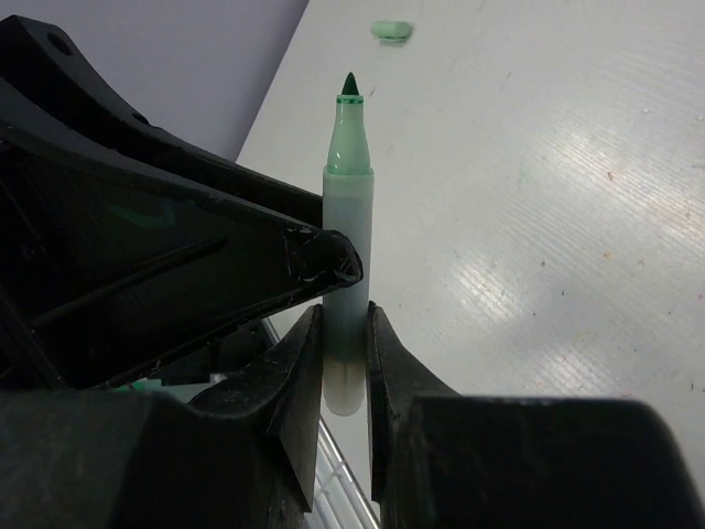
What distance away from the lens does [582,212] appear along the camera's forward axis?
310 mm

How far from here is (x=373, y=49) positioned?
49.0cm

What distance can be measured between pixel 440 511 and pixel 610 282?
1.012ft

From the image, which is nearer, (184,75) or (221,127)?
(184,75)

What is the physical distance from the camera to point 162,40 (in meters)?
0.568

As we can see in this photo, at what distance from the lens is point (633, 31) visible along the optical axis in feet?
0.980

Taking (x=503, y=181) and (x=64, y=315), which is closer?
(x=64, y=315)

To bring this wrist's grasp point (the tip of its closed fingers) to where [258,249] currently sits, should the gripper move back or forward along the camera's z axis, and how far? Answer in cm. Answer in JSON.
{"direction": "back", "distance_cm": 3.7}

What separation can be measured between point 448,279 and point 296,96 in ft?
1.185

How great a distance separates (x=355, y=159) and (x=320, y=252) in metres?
0.026

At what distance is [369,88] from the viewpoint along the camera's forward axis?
1.602 feet

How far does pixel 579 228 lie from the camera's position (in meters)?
0.309

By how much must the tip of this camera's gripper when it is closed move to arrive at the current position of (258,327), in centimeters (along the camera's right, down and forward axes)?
(-13.1, 6.8, 42.5)

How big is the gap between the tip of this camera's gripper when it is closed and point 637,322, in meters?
0.225

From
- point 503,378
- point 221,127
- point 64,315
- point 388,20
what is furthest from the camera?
point 221,127

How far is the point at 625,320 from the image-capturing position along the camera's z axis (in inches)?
11.10

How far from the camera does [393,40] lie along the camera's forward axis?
0.465 meters

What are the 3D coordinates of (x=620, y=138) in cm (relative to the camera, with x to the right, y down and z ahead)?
(18.0, -8.6, 29.7)

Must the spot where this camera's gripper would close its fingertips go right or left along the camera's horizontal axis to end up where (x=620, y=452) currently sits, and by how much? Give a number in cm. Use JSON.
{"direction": "right", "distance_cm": 2.4}

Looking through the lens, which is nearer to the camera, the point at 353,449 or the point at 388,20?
the point at 353,449

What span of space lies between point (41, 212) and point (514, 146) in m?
0.332

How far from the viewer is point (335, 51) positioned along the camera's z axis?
0.541 m

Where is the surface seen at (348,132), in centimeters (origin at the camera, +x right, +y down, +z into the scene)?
(-0.3, -3.4, 11.5)

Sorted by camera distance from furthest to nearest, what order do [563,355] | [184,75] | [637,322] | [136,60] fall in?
[184,75] → [136,60] → [563,355] → [637,322]

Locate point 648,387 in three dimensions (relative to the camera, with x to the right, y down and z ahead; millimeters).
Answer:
(180, 78, 269)

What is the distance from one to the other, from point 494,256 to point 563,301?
0.066 metres

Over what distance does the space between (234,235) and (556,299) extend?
0.272 meters
